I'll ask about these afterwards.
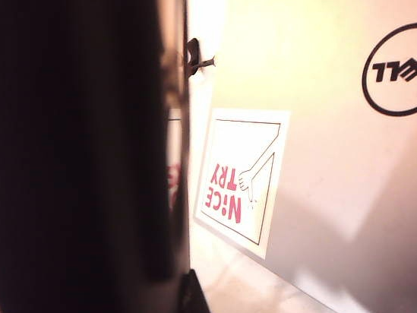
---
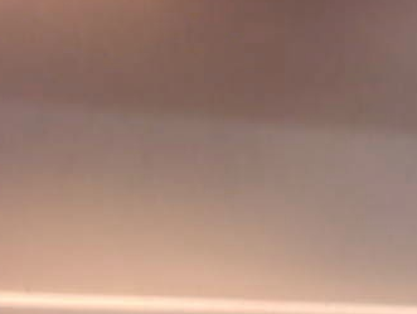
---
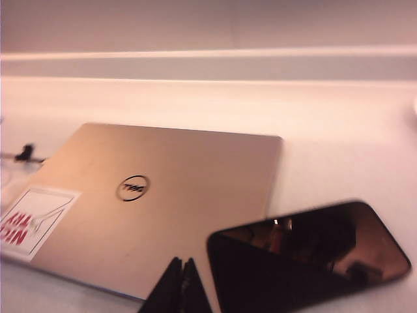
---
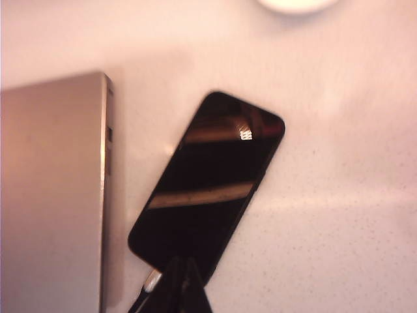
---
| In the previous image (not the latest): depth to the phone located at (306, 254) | 10.6 inches. |
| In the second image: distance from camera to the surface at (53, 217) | 21.0 inches. |
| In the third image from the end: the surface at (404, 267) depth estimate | 21.6 inches. |
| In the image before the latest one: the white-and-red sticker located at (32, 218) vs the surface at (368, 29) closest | The white-and-red sticker located at (32, 218). |
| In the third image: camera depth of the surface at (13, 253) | 12.7 inches. |
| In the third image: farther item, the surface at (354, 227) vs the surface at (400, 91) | The surface at (400, 91). |
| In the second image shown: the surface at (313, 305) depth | 21.7 inches. |
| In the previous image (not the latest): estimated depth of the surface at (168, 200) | 13.2 inches. |
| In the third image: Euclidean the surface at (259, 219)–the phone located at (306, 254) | 2.1 inches. |
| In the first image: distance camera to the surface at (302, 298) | 7.8 inches. |
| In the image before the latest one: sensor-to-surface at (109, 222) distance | 12.9 inches. |
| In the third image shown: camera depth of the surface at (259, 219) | 11.6 inches. |
